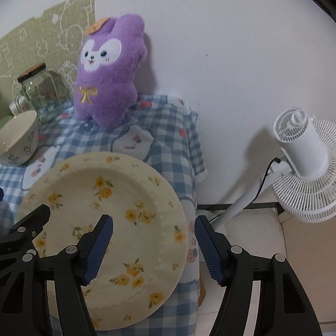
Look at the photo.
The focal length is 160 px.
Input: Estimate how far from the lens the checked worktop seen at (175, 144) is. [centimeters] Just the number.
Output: 24.6
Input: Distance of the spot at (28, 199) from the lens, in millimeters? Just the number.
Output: 139
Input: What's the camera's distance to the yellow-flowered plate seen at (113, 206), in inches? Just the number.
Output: 6.8
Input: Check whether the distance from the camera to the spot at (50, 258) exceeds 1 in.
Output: yes
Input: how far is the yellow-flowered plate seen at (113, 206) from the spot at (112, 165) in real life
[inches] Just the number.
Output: 2.0
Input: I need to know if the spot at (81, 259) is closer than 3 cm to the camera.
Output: no
